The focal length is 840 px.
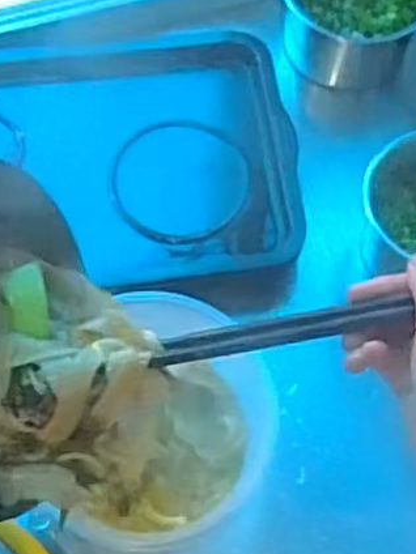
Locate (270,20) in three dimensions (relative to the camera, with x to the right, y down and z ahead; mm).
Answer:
(55, -225, 757)

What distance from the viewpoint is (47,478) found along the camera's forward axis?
0.46 m

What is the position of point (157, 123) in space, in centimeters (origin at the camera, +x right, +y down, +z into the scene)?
(-4.2, -12.7, 71.7)

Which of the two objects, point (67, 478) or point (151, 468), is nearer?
point (67, 478)

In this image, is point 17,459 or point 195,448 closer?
point 17,459

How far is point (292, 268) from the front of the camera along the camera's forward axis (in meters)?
0.67

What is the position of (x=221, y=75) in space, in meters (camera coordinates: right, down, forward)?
(0.012, -0.169, 0.725)

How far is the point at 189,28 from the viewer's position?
769 mm

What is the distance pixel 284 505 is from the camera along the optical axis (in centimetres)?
59.4

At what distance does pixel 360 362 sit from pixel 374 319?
0.02 meters

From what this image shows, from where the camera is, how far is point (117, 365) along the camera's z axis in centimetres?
44.1

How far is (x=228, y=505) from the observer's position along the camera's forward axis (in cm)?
57.2

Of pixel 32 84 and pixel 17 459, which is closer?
pixel 17 459

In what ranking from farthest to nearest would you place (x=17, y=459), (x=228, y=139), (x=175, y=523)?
(x=228, y=139), (x=175, y=523), (x=17, y=459)

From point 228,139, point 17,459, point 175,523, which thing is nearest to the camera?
point 17,459

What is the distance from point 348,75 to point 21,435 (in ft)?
1.55

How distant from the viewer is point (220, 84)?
2.366 ft

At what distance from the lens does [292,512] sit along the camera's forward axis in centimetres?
59.1

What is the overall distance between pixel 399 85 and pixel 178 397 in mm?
378

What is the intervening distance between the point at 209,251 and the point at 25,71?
0.23 m

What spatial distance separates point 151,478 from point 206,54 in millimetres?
373

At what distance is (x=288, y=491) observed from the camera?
59.6 centimetres
